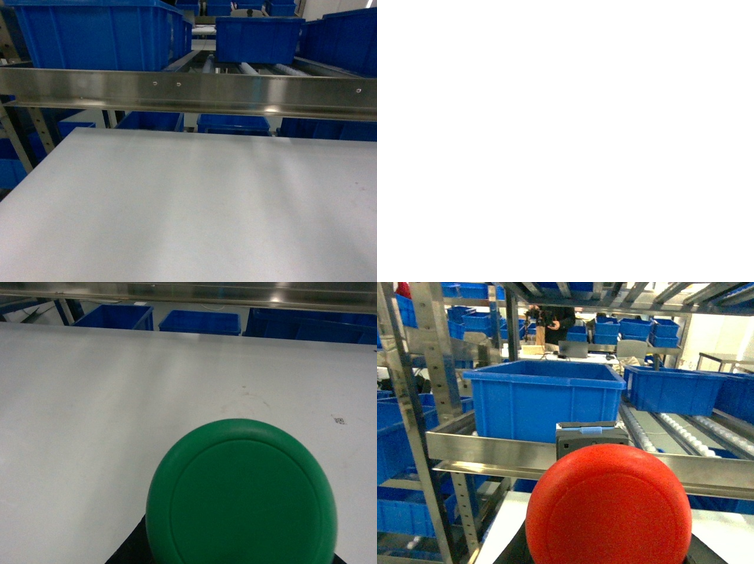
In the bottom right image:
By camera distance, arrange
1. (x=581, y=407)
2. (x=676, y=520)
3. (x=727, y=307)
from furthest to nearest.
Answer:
(x=727, y=307) > (x=581, y=407) > (x=676, y=520)

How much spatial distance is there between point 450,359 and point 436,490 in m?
0.44

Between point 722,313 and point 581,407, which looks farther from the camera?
point 722,313

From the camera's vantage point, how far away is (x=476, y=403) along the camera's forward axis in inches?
21.00

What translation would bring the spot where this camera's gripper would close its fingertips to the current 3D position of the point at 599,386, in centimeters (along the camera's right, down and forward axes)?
(5.0, -10.7, 37.9)

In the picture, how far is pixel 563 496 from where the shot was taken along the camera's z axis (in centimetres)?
6.5

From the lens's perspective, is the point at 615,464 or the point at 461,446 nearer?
the point at 615,464

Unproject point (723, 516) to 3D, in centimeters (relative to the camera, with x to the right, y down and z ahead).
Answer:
(45.8, 26.5, 70.3)

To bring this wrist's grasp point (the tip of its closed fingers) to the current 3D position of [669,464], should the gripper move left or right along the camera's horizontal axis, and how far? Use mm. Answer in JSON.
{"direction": "right", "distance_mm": 215}

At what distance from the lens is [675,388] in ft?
3.15

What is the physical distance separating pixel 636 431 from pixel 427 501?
0.74 metres

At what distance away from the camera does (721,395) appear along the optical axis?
1027 millimetres

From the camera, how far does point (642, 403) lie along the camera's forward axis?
1003mm

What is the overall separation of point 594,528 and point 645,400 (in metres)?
0.99

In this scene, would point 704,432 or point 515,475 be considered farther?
point 704,432

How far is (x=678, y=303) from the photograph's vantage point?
1091mm

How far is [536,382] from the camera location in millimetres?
483

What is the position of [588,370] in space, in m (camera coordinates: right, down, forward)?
(0.067, -0.231, 0.927)

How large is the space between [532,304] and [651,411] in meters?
0.76

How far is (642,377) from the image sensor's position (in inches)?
37.78

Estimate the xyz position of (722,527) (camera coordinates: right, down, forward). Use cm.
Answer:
(41.5, 27.2, 64.5)

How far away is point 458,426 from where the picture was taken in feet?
2.12

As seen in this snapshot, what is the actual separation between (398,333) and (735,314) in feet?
4.30

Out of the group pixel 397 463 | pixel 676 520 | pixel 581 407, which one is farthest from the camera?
pixel 397 463

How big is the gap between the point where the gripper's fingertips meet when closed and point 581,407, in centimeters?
41.4

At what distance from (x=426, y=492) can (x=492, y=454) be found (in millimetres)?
400

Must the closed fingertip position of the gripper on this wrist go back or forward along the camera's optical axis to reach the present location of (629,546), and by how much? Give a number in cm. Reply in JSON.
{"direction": "back", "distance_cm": 3.5}
